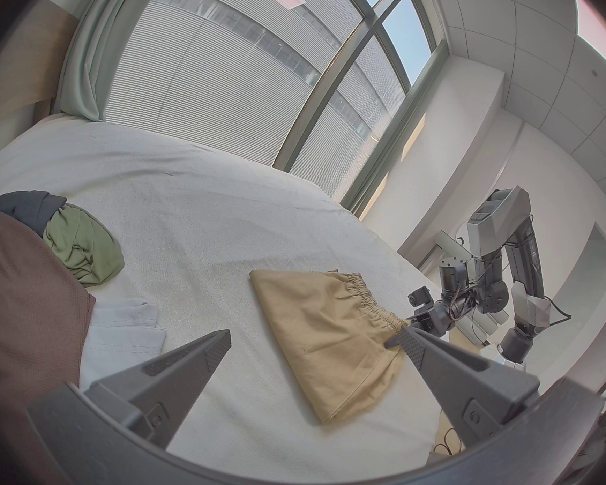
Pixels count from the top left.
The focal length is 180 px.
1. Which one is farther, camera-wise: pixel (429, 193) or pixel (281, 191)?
Pixel (429, 193) is more distant.
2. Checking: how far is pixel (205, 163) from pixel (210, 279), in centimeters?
Close to 62.2 cm.
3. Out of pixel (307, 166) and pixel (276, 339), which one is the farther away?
Pixel (307, 166), by depth.
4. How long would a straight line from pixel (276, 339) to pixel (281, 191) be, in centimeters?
Roughly 74.3 cm in a straight line.
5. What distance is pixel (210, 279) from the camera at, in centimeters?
26.1 cm from the camera.
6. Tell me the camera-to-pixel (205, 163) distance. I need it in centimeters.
Depth: 67.0 cm.
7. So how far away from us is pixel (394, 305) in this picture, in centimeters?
It's roughly 48.2 cm from the lens.
